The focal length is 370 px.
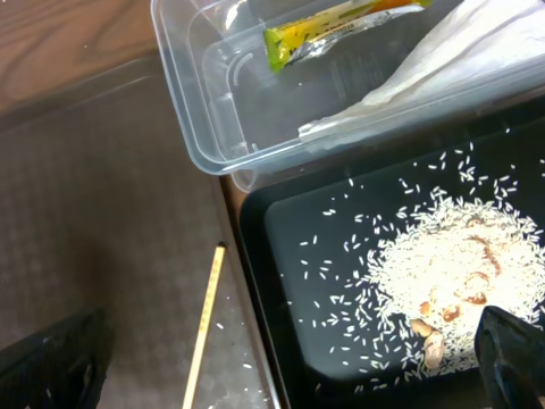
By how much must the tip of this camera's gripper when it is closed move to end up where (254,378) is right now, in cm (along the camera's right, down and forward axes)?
(-1.8, 11.1, 21.4)

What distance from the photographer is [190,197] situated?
33.1 cm

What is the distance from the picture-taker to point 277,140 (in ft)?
1.034

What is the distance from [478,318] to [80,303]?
0.344 meters

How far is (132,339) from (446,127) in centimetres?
32.2

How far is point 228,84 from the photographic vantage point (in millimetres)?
327

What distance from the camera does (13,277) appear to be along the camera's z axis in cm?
36.7

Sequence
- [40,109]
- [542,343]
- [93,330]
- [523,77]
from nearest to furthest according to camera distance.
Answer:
[542,343] → [93,330] → [523,77] → [40,109]

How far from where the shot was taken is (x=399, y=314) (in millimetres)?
285

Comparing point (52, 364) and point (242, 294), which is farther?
point (242, 294)

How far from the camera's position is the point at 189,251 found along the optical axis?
328mm

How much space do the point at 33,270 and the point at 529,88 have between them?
18.07 inches

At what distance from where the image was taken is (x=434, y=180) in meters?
0.285

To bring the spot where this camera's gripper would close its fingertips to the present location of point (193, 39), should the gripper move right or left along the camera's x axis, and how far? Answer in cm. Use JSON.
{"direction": "left", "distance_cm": 6.1}

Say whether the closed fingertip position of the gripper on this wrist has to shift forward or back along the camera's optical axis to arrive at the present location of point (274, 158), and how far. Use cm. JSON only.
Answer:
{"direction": "forward", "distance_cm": 15.4}

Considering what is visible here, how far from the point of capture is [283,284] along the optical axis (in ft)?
1.009

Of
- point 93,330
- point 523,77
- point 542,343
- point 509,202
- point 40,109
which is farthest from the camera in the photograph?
point 40,109

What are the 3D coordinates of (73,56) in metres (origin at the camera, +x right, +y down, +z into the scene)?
(-0.195, -0.145, 0.367)

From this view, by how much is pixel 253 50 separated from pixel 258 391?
0.955 ft

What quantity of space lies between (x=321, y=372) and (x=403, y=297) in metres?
0.090

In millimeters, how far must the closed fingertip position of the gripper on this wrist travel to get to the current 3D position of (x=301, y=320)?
217

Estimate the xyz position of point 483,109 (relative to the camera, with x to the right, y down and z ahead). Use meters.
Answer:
(0.163, -0.073, 0.275)

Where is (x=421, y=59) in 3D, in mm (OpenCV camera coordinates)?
(113, -109, 270)

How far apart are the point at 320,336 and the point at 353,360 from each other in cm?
3.2

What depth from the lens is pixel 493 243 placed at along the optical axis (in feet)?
0.890

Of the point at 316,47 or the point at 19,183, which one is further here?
the point at 19,183
